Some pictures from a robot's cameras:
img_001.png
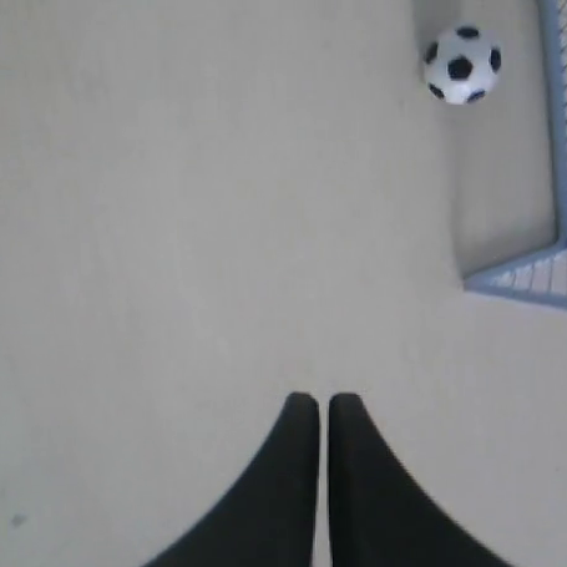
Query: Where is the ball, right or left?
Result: right
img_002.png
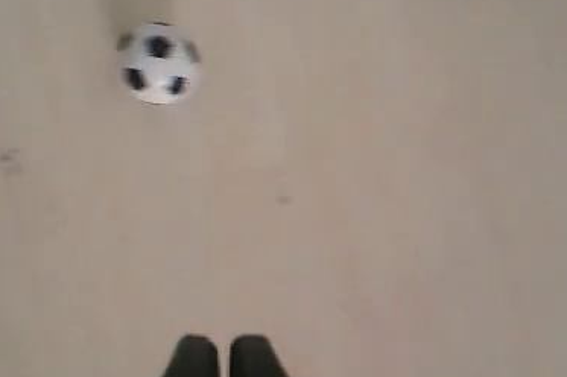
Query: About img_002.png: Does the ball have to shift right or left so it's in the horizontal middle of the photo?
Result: right
